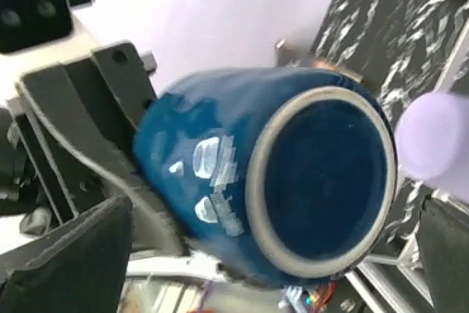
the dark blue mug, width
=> 102 millimetres
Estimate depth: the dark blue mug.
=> 163 millimetres
